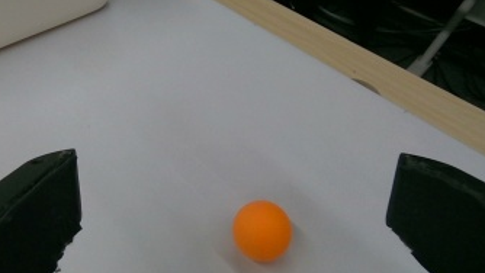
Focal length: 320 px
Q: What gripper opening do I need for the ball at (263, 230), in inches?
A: 1.5 inches, roughly.
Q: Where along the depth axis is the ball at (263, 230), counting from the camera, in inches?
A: The ball at (263, 230) sits about 7.7 inches away.
